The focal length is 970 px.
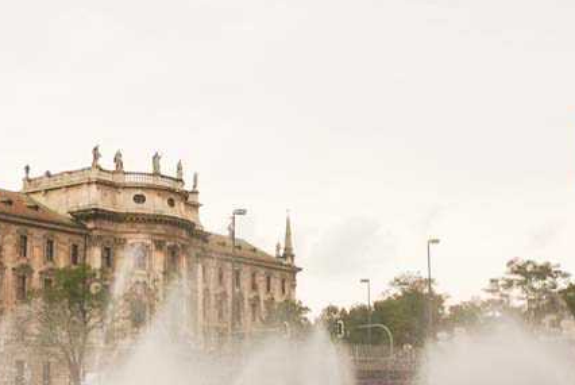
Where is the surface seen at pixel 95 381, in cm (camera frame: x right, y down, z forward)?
(-830, 816, 4155)

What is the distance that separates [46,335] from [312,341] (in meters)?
40.0

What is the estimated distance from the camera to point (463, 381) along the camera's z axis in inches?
1385

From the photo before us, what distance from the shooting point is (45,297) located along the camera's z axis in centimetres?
7105

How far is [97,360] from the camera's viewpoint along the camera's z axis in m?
77.6

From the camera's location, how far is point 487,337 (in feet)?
112

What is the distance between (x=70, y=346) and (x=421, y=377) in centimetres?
3501

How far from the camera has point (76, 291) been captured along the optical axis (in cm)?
6824

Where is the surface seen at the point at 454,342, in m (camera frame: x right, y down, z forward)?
(6.19, 5.57, 36.05)

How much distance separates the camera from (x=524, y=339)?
34034 mm

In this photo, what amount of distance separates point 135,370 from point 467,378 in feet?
39.3

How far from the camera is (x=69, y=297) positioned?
6854cm

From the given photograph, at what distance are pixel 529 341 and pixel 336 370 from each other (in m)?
10.2

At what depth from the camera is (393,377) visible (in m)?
67.9

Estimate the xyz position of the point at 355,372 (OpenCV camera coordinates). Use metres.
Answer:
(4.64, 12.26, 66.06)

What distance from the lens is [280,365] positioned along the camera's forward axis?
135 ft
